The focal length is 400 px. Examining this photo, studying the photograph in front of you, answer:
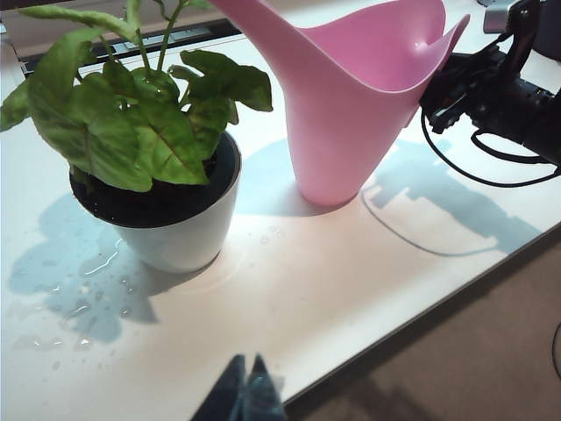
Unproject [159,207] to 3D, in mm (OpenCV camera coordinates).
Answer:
(-101, -3, 312)

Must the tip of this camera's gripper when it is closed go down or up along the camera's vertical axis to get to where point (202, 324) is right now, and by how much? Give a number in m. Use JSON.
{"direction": "down", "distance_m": 0.072}

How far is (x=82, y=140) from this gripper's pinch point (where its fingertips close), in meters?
0.17

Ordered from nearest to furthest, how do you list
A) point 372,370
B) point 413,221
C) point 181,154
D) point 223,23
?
point 181,154 < point 413,221 < point 372,370 < point 223,23

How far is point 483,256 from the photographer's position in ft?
1.55

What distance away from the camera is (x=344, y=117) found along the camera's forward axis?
1.103ft

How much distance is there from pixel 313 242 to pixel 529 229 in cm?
28.0

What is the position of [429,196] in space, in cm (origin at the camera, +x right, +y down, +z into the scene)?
(18.5, -1.9, 52.4)

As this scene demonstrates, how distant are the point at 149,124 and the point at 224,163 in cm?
11.0

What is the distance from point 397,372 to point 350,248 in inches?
8.48

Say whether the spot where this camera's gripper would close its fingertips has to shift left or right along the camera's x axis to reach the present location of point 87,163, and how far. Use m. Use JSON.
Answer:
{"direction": "left", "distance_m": 0.103}

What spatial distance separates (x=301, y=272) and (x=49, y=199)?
0.30m

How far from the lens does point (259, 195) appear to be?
0.50 metres

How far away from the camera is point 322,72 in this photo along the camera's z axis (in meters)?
0.29

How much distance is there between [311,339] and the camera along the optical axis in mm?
390

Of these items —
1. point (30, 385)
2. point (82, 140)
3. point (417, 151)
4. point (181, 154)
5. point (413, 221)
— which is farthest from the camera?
point (417, 151)

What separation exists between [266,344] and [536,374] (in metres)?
0.52

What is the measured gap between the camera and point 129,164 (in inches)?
8.17

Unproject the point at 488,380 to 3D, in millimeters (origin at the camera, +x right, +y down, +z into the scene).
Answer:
(316, 266, 630)

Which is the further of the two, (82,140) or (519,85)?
(519,85)

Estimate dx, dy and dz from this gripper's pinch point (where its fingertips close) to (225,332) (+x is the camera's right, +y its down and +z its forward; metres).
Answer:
(-0.051, 0.079, 0.291)

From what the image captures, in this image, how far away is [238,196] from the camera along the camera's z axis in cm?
49.2

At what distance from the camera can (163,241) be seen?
330mm

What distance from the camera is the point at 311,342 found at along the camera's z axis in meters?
0.39

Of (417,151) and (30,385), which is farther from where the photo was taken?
(417,151)

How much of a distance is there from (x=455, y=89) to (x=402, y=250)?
0.606 feet
